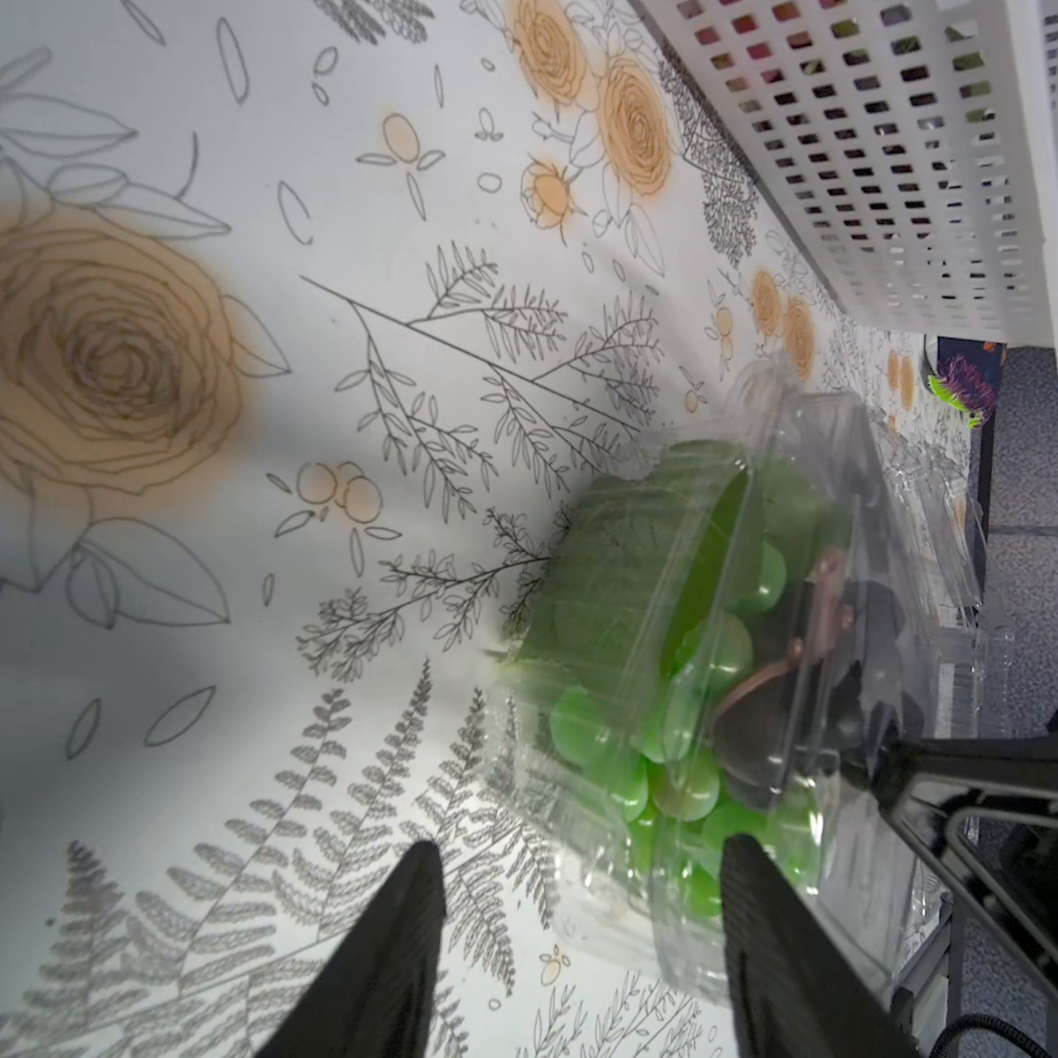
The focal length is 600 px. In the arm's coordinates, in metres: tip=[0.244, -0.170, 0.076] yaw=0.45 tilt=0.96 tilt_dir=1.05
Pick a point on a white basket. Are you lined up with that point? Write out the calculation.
White basket: pixel (904, 115)
Where the gripper would land, going straight down: (372, 768)
Offset right in the picture ≈ 0.140 m
Offset up in the picture ≈ 0.175 m
Picture right, in the arm's axes = (cos(yaw), sin(yaw)) = (cos(0.45), sin(0.45)) = (0.900, 0.435)
Picture up, in the arm's axes = (-sin(yaw), cos(yaw)) = (-0.435, 0.900)
Move = offset right × picture right + offset up × picture up = 0.140 × (0.900, 0.435) + 0.175 × (-0.435, 0.900) = (0.050, 0.218) m
Goal = tip + move = (0.244, -0.170) + (0.050, 0.218) = (0.294, 0.048) m
Distance to move = √(0.050² + 0.218²) = 0.224 m
Lined up (within 0.02 m)? 0.224 ≥ 0.02, so no
